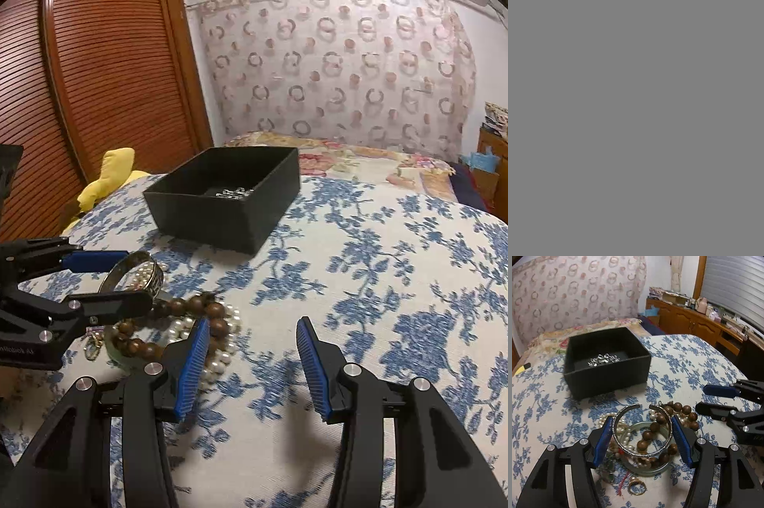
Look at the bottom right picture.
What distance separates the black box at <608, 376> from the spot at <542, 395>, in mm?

Roughly 143 mm in a straight line.

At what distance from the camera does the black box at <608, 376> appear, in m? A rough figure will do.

0.17 m, roughly.

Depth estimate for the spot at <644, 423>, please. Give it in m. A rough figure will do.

0.16 m or so.

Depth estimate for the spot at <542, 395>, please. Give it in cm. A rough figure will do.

About 17 cm.

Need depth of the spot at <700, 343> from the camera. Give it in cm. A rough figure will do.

Maybe 37 cm.

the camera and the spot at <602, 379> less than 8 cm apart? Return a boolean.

false

